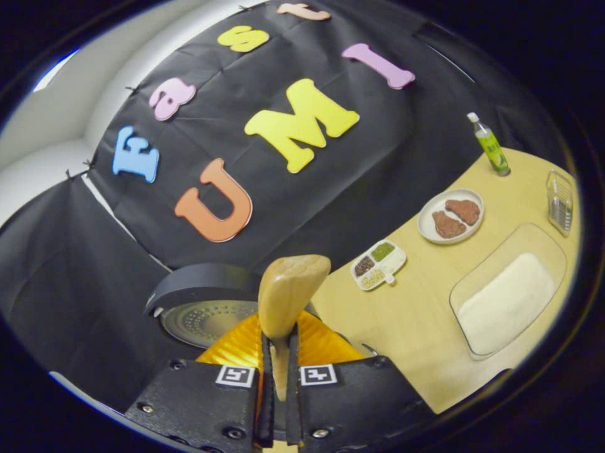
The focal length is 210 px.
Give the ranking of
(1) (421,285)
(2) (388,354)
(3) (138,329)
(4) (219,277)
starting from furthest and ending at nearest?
(3) (138,329), (1) (421,285), (2) (388,354), (4) (219,277)

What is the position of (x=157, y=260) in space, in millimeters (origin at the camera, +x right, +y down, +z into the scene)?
(-645, 172, 728)

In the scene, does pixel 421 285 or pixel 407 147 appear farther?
pixel 407 147

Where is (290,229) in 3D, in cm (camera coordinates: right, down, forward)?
(-4.4, 1.2, 73.1)

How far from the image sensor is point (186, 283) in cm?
12.9

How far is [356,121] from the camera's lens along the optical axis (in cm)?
61.8

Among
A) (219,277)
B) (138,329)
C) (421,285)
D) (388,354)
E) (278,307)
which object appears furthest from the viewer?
(138,329)

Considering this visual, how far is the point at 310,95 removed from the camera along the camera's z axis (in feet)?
1.940

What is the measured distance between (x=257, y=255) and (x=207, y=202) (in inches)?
11.68

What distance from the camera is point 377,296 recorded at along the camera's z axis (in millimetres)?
484

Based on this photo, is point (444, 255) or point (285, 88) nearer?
point (444, 255)

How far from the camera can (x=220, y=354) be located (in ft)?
0.237

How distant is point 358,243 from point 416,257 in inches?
10.99

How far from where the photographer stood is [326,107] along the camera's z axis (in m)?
0.607

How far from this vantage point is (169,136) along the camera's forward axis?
23.95 inches

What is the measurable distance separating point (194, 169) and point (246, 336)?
0.754m

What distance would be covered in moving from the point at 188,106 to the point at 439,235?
3.262ft

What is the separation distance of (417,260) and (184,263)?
33.56 inches

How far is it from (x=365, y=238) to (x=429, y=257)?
0.312 metres

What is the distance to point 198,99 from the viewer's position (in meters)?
0.562

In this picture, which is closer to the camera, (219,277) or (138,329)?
(219,277)

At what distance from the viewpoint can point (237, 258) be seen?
2.454ft

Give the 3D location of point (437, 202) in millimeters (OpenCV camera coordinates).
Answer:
(433, -86, 539)
